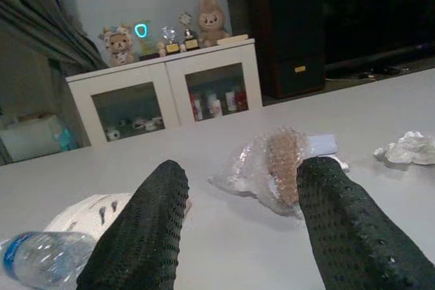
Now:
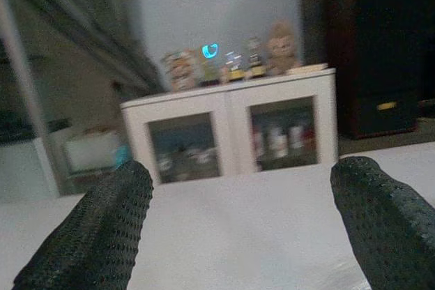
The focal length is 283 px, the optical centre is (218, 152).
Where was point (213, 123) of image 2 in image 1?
[156, 92]
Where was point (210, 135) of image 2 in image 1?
[155, 104]
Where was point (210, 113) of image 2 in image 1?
[153, 83]
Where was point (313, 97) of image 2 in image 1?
[240, 64]
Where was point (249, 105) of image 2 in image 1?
[187, 74]
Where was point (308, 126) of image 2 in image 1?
[238, 91]
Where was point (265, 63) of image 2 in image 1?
[198, 36]
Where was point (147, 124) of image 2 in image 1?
[93, 97]
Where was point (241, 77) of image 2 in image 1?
[177, 50]
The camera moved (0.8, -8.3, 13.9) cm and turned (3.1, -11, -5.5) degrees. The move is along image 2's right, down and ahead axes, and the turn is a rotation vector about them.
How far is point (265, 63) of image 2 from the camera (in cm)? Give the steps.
Match in image 1: (198, 36)
Lens distortion: small
Corrected for the turn = (198, 36) rotated by (-3.1, 11, 5.5) degrees = (263, 54)
Shift in y = 54 - 63 = -9 px, too small to triangulate
Depth by eye ≈ 120.1 cm
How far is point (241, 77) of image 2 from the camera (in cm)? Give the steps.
Match in image 1: (177, 50)
Lens distortion: small
Corrected for the turn = (177, 50) rotated by (-3.1, 11, 5.5) degrees = (241, 67)
Shift in y = 67 - 77 = -10 px
Pixels from centre = 67 - 152 = -85 px
Depth = (focal length × move down - pixels from centre × move ahead) / shift = (283 × (-8.3) - (-85) × 13.9) / (-10) = (-2348.9 - (-1181.5)) / (-10) = -1167.4 / (-10) = 116.7 cm
